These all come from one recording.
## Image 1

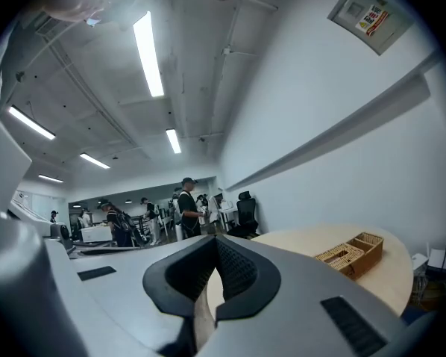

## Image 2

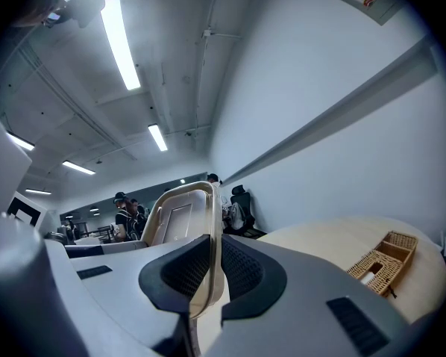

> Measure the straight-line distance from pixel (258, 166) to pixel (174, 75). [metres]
2.23
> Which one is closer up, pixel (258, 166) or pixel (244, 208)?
pixel (258, 166)
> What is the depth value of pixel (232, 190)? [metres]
2.49
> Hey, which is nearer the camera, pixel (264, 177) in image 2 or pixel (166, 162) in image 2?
pixel (264, 177) in image 2
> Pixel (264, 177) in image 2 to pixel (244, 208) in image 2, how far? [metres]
0.77
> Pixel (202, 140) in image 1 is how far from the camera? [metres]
3.13
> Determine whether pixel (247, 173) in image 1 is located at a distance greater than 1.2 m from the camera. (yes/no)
Yes.
